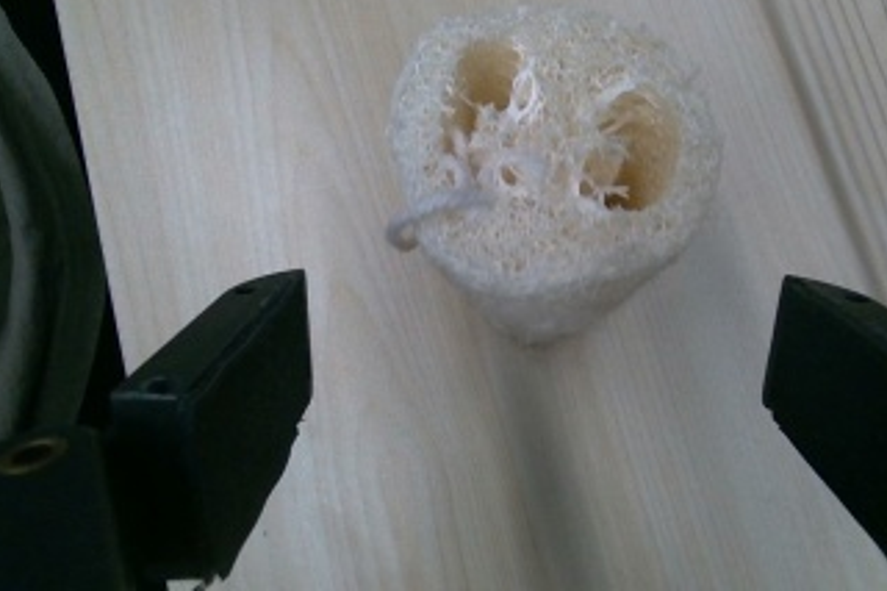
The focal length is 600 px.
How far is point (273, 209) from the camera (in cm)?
18.8
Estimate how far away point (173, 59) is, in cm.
19.6
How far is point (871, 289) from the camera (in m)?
0.179
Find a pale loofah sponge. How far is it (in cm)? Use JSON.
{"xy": [555, 140], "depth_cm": 10.5}
